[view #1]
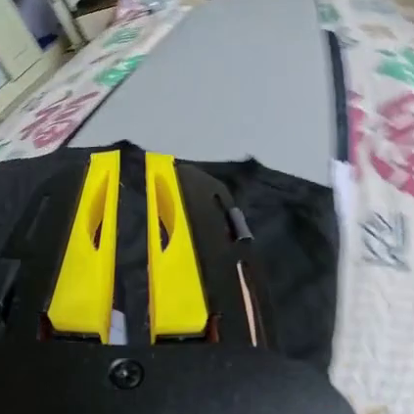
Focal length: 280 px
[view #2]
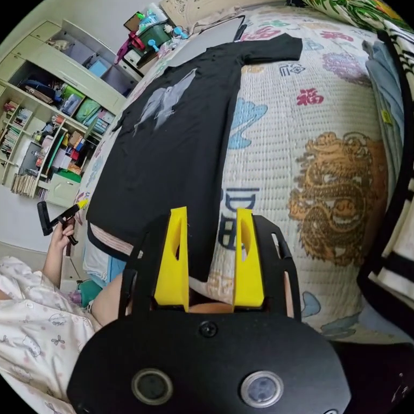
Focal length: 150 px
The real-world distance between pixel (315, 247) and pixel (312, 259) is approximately 0.022 metres.
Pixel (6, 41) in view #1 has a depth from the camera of 2.259 metres.
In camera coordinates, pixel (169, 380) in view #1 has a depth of 0.050 metres.
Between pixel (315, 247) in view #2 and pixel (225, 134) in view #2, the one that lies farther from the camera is pixel (225, 134) in view #2.
